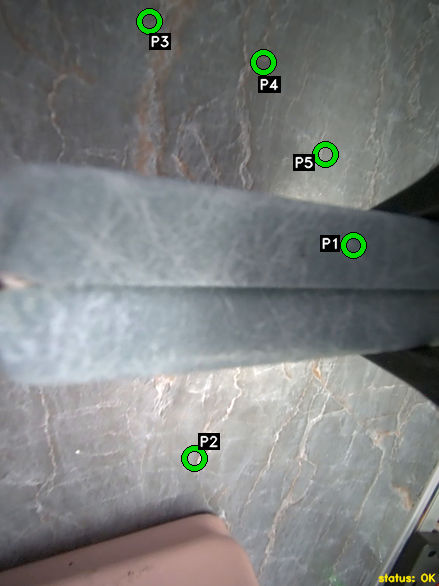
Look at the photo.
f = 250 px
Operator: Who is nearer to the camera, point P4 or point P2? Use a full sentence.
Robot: When point P4 and point P2 are compared by distance to the camera, the closer is point P4.
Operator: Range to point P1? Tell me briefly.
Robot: Point P1 sits 6 cm from the camera.
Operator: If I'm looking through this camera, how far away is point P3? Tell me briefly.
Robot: Measured from the camera, point P3 is 9 cm away.
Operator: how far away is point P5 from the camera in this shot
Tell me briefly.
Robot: Point P5 is at a depth of 12 cm.
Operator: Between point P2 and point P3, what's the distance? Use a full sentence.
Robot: distance from point P2 to point P3 is roughly 18 cm
